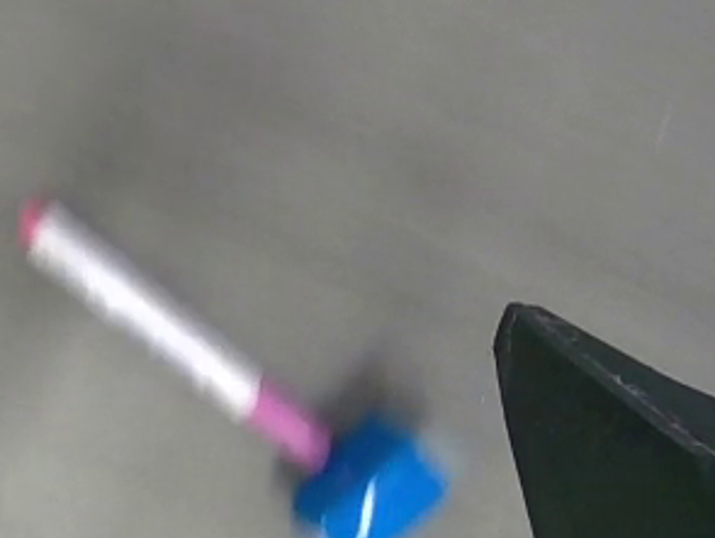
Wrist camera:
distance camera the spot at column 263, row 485 31.4 cm.
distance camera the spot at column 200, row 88 30.2 cm.
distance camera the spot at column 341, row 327 32.0 cm.
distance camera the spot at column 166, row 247 30.1 cm.
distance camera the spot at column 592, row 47 34.3 cm.
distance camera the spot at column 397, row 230 32.4 cm.
